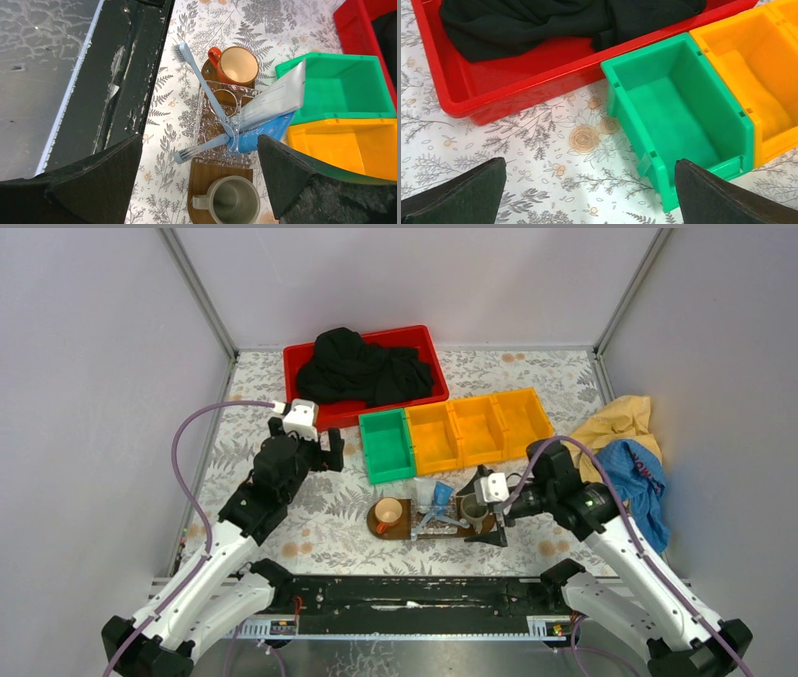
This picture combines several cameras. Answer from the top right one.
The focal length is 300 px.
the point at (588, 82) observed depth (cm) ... 42.1
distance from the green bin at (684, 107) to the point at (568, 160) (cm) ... 17.4
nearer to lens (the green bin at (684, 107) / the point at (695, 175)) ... point at (695, 175)
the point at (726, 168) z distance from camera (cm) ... 33.4
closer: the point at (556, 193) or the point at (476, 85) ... point at (556, 193)
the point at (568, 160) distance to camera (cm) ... 37.6
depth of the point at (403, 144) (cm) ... 37.9
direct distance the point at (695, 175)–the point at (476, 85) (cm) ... 37.1
